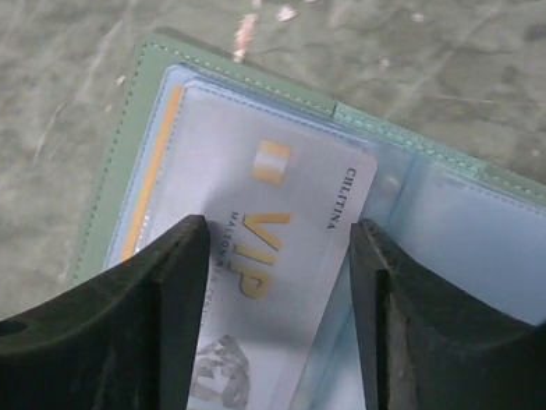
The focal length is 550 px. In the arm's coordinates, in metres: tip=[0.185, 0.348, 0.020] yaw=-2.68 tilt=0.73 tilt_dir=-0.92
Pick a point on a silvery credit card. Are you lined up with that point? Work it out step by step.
Silvery credit card: pixel (279, 184)
Spot straight below the gripper: (293, 218)
Offset right in the image ~ -0.004 m
Offset up in the image ~ 0.010 m
Image right, in the arm's axes = (cos(yaw), sin(yaw)) = (cos(-2.68), sin(-2.68)) = (-0.895, -0.445)
Image up, in the arm's axes = (-sin(yaw), cos(yaw)) = (0.445, -0.895)
Move = offset right * image right + offset up * image up = -0.004 * (-0.895, -0.445) + 0.010 * (0.445, -0.895) = (0.008, -0.007) m
Target = tip + move = (0.185, 0.348) + (0.008, -0.007) = (0.193, 0.341) m
Distance to move = sqrt(0.008**2 + (-0.007)**2) = 0.011 m
Lined up (within 0.02 m)? 0.011 < 0.02, so yes
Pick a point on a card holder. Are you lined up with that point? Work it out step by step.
Card holder: pixel (527, 247)
Spot straight below the gripper: (293, 218)
Offset right in the image ~ 0.065 m
Offset up in the image ~ -0.007 m
Image right, in the arm's axes = (cos(yaw), sin(yaw)) = (cos(-2.68), sin(-2.68)) = (-0.895, -0.445)
Image up, in the arm's axes = (-sin(yaw), cos(yaw)) = (0.445, -0.895)
Move = offset right * image right + offset up * image up = 0.065 * (-0.895, -0.445) + (-0.007) * (0.445, -0.895) = (-0.061, -0.023) m
Target = tip + move = (0.185, 0.348) + (-0.061, -0.023) = (0.124, 0.325) m
Distance to move = sqrt((-0.061)**2 + (-0.023)**2) = 0.065 m
Lined up (within 0.02 m)? 0.065 >= 0.02, so no
